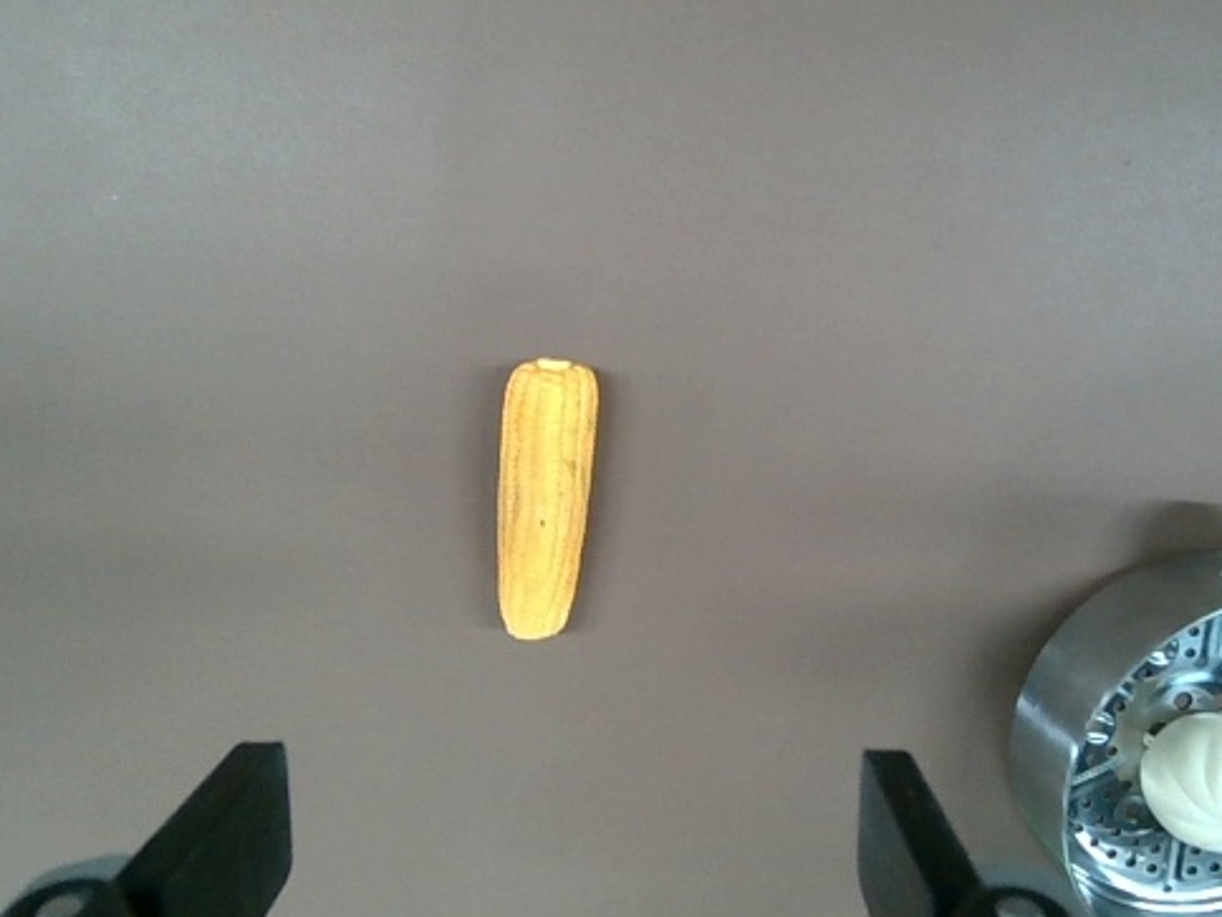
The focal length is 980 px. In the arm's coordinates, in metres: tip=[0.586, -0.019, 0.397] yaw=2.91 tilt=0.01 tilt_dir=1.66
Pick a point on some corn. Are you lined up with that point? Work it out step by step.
Corn: pixel (546, 498)
Where the gripper would land: (618, 433)
Gap right in the image: about -0.038 m
Gap up in the image: about -0.030 m
Image right, in the arm's axes = (cos(yaw), sin(yaw)) = (cos(2.91), sin(2.91)) = (-0.973, 0.230)
Image up, in the arm's axes = (-sin(yaw), cos(yaw)) = (-0.230, -0.973)
Move = gap right * image right + gap up * image up = -0.038 * (-0.973, 0.230) + (-0.030) * (-0.230, -0.973) = (0.044, 0.020) m
New position = tip + move = (0.586, -0.019) + (0.044, 0.020) = (0.630, 0.001) m
Length of the move = sqrt(0.044^2 + 0.020^2) = 0.048 m
Lined up (within 0.02 m)? 0.048 >= 0.02, so no
